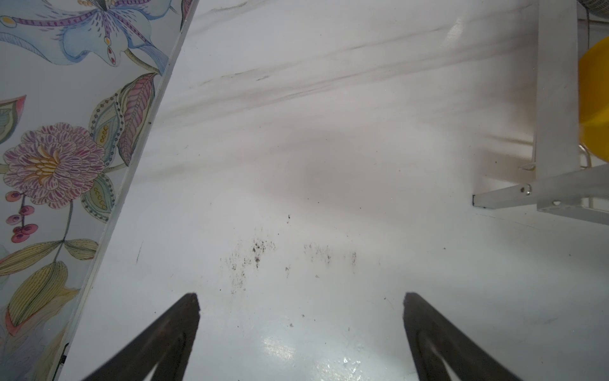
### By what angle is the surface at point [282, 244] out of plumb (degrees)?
Approximately 90°

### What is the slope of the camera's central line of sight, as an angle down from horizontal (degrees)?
Approximately 79°

